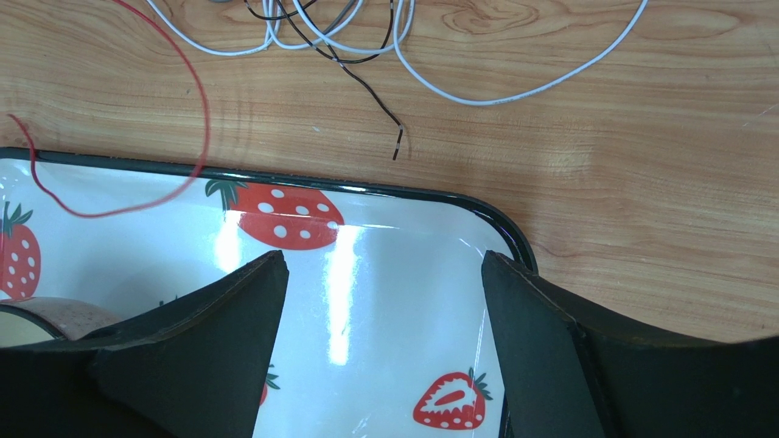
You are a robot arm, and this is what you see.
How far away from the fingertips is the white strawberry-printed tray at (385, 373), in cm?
Looks like 8.9 centimetres.
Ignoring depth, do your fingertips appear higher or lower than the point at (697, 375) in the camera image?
In the camera image, the fingertips appear higher than the point at (697, 375).
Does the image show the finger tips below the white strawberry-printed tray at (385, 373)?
No.
